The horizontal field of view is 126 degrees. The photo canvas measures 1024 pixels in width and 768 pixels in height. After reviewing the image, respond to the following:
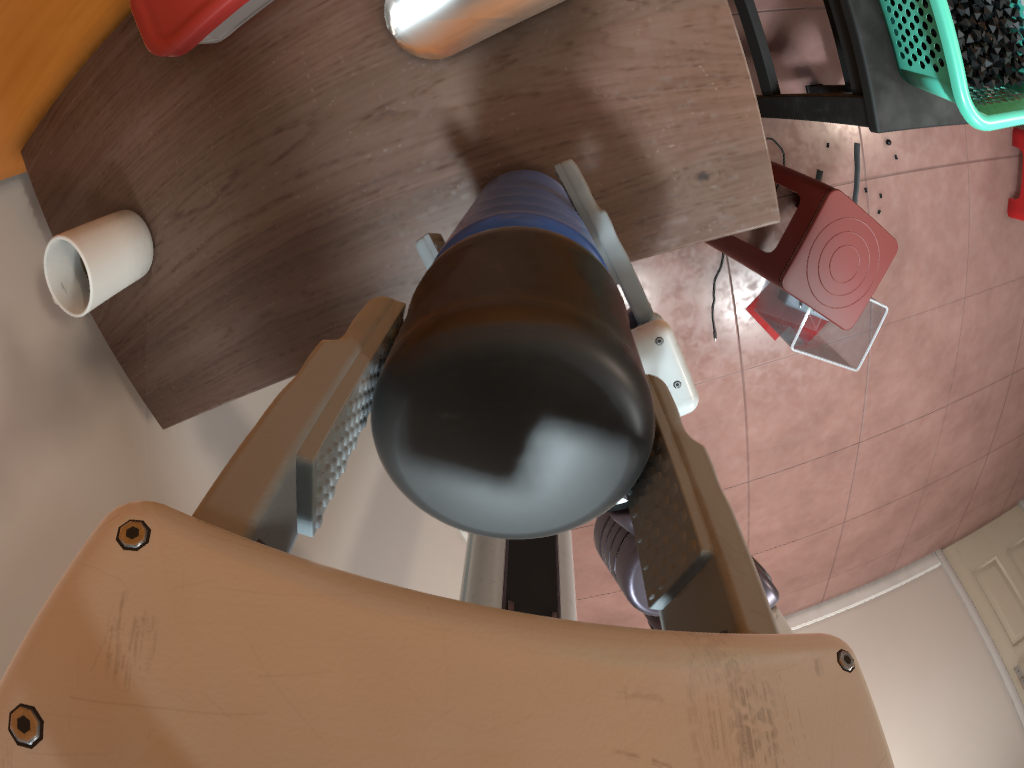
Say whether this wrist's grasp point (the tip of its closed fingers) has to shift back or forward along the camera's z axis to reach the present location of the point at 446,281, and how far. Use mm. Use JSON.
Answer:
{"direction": "back", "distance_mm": 31}

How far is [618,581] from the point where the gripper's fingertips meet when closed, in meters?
0.179

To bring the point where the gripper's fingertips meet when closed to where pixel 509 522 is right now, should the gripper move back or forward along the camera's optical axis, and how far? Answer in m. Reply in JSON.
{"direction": "back", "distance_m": 0.030}

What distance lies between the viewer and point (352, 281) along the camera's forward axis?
37.7 cm

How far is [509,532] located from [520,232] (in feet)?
0.281

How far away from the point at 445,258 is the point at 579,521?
8.6cm

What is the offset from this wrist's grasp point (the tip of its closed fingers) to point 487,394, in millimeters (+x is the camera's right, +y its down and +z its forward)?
(-6, 10, -50)

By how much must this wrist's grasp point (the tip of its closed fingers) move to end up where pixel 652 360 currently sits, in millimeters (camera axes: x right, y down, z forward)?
(69, -4, 79)

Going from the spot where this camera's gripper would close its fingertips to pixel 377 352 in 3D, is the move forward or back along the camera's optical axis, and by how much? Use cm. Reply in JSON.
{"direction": "back", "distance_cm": 3.9}

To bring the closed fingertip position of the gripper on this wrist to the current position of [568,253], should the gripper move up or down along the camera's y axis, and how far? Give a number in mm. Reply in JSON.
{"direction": "up", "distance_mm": 29}

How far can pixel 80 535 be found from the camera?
1.238 ft

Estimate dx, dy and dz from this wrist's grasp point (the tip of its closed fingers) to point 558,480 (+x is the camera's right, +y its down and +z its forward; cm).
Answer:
(1.0, 3.1, -3.8)

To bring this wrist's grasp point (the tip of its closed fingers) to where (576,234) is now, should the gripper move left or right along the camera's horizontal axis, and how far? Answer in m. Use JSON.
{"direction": "right", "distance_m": 0.023}

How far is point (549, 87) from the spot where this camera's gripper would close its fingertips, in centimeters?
25.5

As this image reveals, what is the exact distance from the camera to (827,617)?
1.939m

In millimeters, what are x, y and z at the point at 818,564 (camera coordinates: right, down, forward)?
(1494, 880, 1816)

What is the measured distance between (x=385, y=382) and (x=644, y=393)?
0.185 feet

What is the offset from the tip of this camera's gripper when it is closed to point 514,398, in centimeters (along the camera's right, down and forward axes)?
(-0.1, 1.1, -5.0)

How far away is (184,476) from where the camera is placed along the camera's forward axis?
580 millimetres

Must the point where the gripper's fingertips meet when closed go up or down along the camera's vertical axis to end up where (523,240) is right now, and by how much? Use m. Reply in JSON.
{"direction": "up", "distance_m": 0.033}
